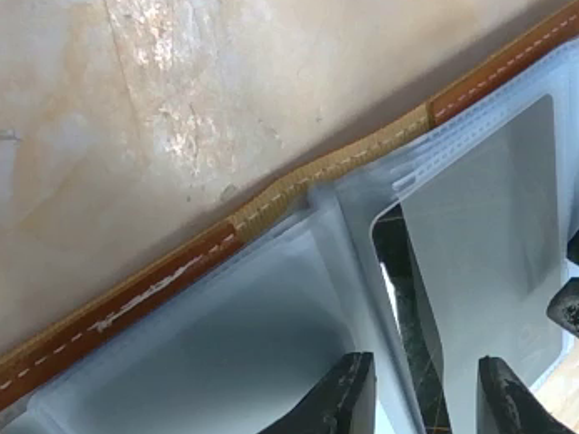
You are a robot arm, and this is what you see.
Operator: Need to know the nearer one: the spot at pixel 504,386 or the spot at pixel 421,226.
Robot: The spot at pixel 504,386.
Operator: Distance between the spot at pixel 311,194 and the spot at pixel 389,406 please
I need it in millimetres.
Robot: 57mm.
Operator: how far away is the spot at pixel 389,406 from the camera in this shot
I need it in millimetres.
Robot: 159mm.
